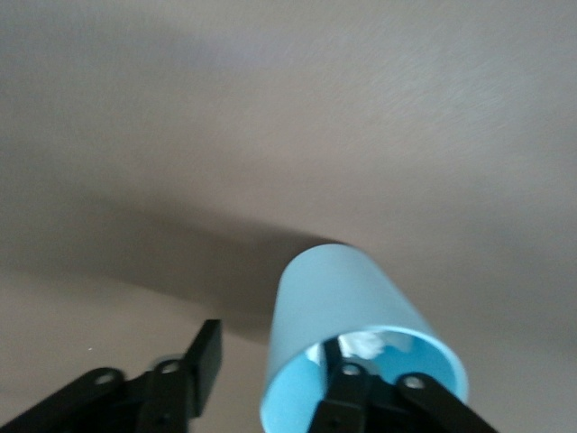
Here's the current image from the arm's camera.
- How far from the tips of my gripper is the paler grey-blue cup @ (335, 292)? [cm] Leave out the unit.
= 5.3
